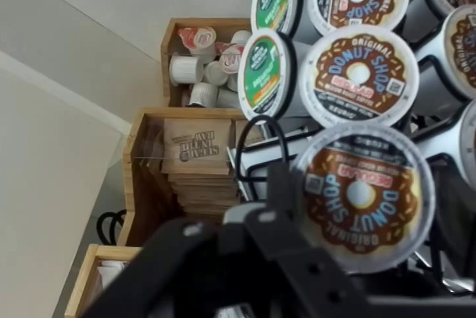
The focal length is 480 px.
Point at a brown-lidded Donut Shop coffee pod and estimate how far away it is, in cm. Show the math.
Location: (361, 223)
Edges: (359, 121), (370, 273)
Apparent size = sqrt((370 - 359)^2 + (273 - 121)^2) = 152 px
Physical size ≈ 5.2 cm
Distance from the camera = focal length * physical size / apparent size = 480 * 5.2 / 152 = 16.4 cm
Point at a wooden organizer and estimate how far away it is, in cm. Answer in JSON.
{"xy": [137, 167], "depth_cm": 43.0}
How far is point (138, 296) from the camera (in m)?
0.094
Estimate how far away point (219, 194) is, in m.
0.468
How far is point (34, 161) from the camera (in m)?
0.457
